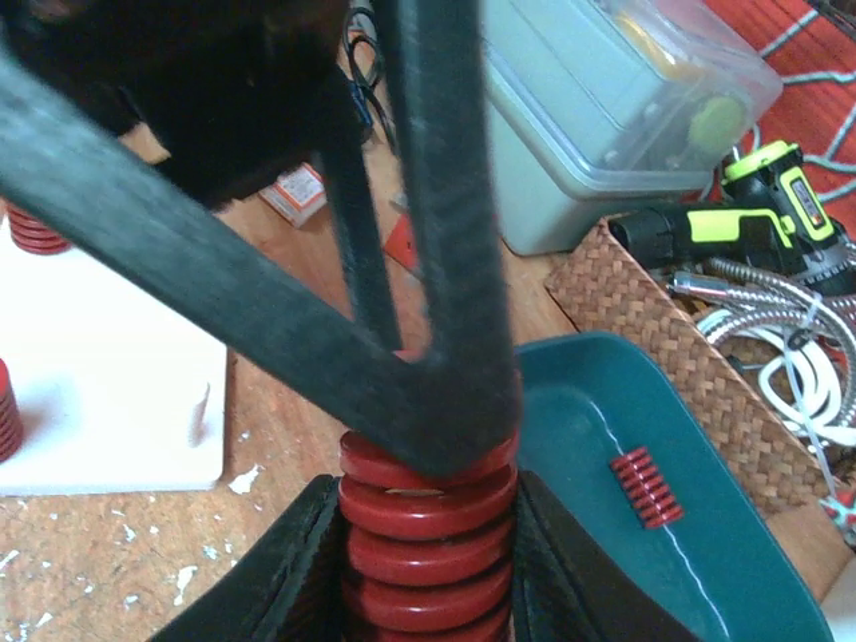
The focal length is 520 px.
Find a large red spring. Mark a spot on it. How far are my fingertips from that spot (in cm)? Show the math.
Where the fingertips would meet: at (428, 497), depth ~ 9.6 cm
Large red spring: at (430, 542), depth ~ 7.5 cm
Forward = object depth - fingertip depth = 7.5 - 9.6 = -2.1 cm
Right of the fingertips ~ 0.0 cm
Down from the fingertips ~ -0.1 cm
Total distance = sqrt(forward**2 + right**2 + down**2) = sqrt((-2.1)**2 + 0.0**2 + (-0.1)**2) = 2.1 cm
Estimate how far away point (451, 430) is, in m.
0.064
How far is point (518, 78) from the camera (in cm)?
44.2
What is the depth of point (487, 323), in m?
0.063
